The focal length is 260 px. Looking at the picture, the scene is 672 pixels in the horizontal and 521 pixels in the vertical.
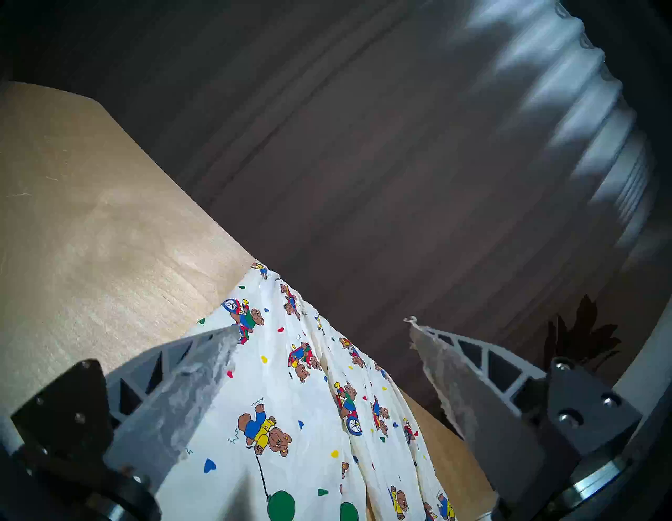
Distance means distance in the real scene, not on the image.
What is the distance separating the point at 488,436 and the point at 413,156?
1.119m

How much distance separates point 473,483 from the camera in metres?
0.434

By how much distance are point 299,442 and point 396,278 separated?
982mm

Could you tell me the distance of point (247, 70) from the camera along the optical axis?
887 mm

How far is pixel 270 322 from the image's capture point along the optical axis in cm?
32.7

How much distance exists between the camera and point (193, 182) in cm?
98.5

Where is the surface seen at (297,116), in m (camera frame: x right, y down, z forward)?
(-0.136, -0.553, 0.957)

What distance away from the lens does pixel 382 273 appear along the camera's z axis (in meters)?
1.134

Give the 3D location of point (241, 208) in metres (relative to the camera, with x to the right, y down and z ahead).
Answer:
(-0.373, -0.209, 1.035)

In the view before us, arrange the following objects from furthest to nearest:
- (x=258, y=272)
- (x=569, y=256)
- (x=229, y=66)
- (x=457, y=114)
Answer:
1. (x=569, y=256)
2. (x=457, y=114)
3. (x=229, y=66)
4. (x=258, y=272)

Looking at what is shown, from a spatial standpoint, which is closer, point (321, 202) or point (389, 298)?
point (321, 202)

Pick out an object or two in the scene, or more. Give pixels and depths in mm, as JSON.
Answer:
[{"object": "pants", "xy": [291, 400], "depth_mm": 250}]

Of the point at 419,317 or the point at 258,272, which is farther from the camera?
the point at 419,317

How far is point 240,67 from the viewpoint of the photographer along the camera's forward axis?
88.2cm

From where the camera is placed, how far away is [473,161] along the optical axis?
104.4 centimetres

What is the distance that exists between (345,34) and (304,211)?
28.41 inches

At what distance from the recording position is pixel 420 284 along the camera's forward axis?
1.145m

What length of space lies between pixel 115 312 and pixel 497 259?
52.36 inches
